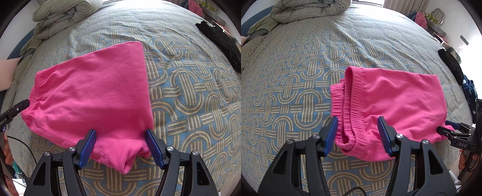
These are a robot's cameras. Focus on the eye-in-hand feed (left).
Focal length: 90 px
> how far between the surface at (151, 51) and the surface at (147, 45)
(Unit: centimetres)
2.8 cm
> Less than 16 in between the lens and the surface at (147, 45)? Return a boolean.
true
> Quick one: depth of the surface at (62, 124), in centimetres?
12.2 cm
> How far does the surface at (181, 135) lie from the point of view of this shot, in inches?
4.3 in
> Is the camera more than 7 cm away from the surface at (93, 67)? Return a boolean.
true
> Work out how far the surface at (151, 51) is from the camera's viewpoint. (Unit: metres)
0.171 m
